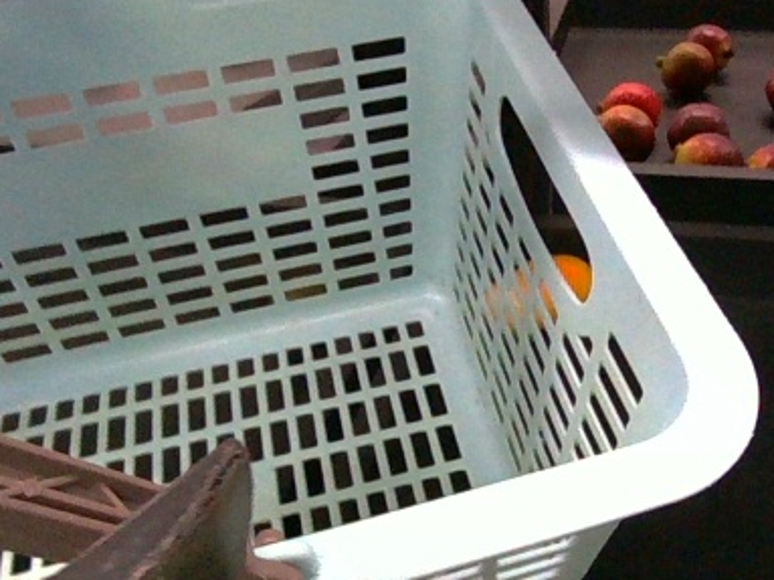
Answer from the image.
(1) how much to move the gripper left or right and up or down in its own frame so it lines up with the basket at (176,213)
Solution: Left by 17.1 centimeters and down by 9.5 centimeters.
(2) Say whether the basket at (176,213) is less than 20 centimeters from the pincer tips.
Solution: No.
